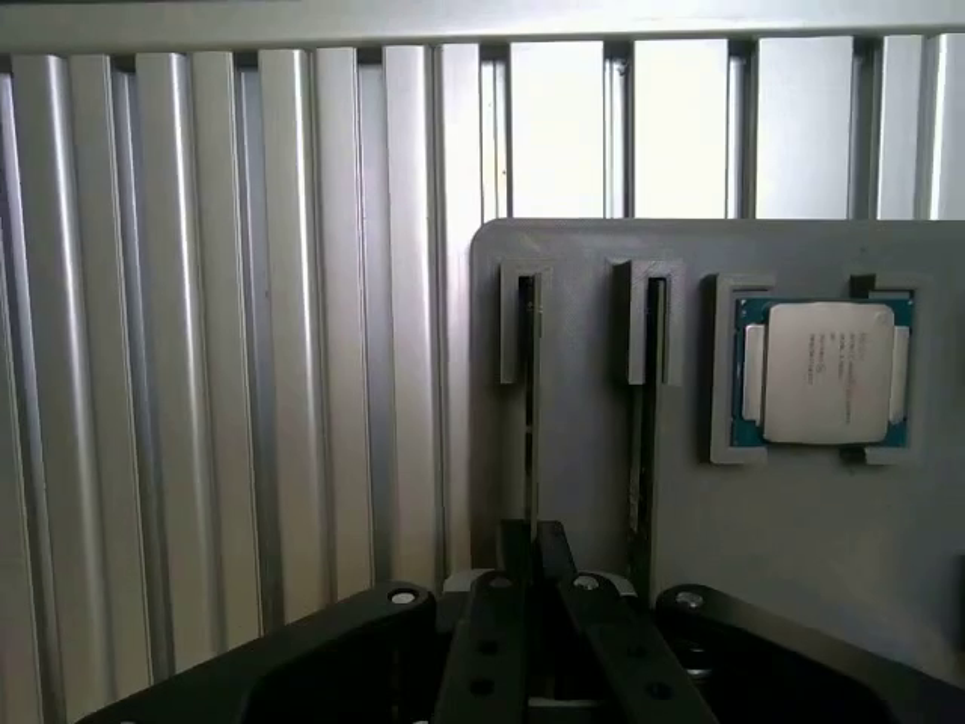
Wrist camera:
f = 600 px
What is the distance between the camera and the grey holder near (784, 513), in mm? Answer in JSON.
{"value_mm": 191}
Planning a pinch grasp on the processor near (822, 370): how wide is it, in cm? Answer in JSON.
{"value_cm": 5.1}
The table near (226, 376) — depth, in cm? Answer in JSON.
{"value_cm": 19.8}
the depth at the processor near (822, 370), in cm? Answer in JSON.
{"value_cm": 17.3}
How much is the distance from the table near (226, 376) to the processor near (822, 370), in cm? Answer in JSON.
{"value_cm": 18.7}
